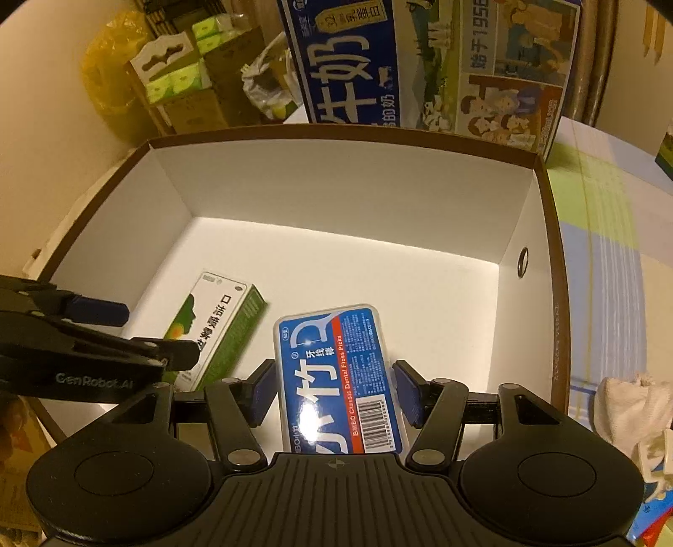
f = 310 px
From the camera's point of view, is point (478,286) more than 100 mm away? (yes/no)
yes
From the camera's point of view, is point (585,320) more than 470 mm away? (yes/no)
no
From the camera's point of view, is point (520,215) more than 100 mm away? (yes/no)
yes
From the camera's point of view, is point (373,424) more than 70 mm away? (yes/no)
yes
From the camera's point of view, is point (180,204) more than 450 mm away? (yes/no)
no
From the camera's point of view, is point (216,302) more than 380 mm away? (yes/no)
no
